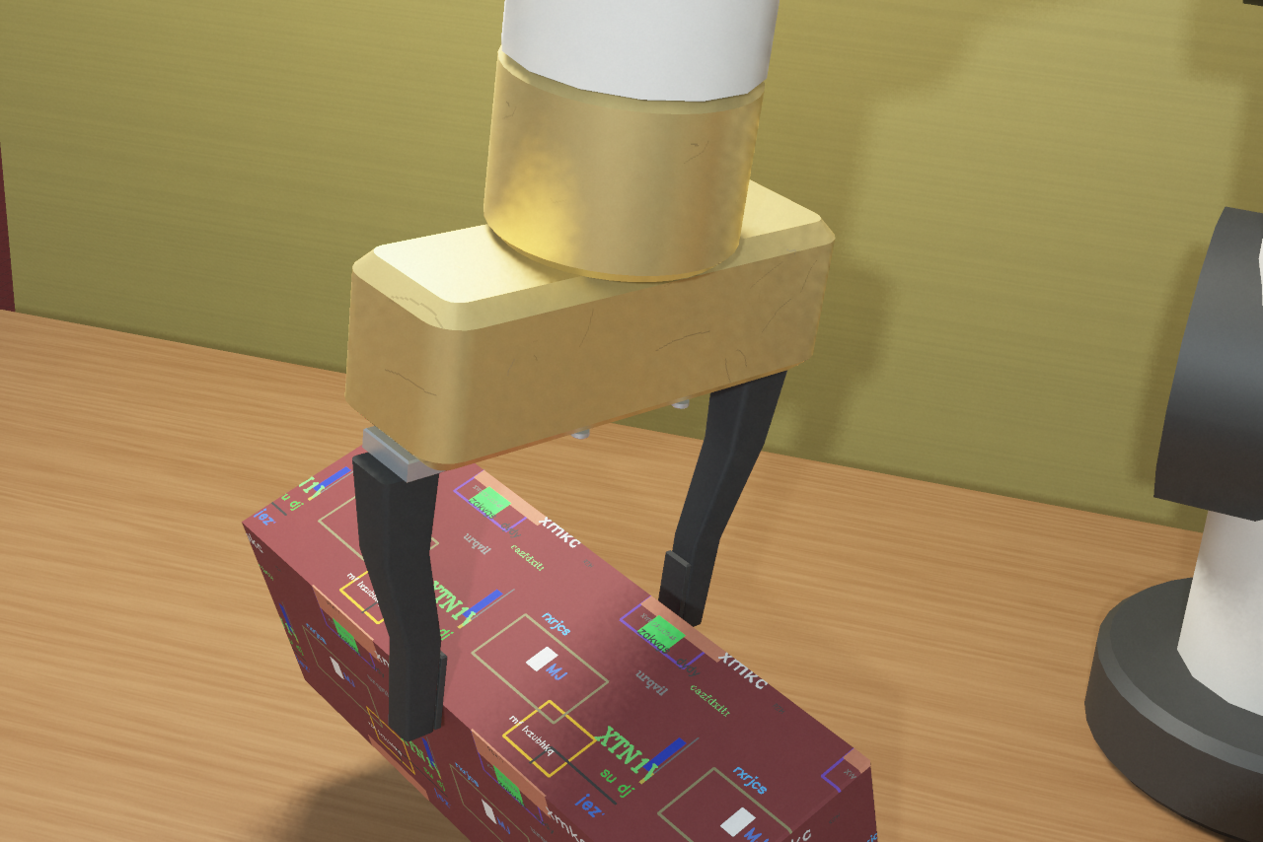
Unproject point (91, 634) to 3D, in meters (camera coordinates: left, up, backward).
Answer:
(0.203, -0.080, -0.691)

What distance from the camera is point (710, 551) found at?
1.774 feet

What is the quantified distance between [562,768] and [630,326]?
115 mm

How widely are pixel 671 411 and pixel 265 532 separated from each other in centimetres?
52.6

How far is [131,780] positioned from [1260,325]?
0.395m

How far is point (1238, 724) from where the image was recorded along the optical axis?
62.2cm

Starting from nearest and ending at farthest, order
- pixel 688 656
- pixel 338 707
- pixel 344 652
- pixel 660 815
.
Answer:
1. pixel 660 815
2. pixel 688 656
3. pixel 344 652
4. pixel 338 707

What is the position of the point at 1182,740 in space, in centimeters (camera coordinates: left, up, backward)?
(-18.5, -10.8, -61.8)

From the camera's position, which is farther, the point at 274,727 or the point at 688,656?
the point at 274,727

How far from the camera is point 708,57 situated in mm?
410

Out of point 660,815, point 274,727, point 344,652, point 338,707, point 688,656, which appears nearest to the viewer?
point 660,815

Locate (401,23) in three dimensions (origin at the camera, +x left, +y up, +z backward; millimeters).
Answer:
(127, 219, -1011)

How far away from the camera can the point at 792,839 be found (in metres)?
0.447

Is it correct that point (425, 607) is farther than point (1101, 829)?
No

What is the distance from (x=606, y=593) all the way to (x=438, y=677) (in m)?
0.055

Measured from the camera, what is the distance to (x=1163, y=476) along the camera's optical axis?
60.5cm

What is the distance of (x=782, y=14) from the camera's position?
3.109ft

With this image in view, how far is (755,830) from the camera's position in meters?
0.446

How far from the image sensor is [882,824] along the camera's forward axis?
24.29 inches

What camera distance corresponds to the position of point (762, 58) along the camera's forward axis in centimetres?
42.7

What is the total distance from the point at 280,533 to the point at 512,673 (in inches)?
3.84

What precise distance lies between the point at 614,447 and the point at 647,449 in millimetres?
16
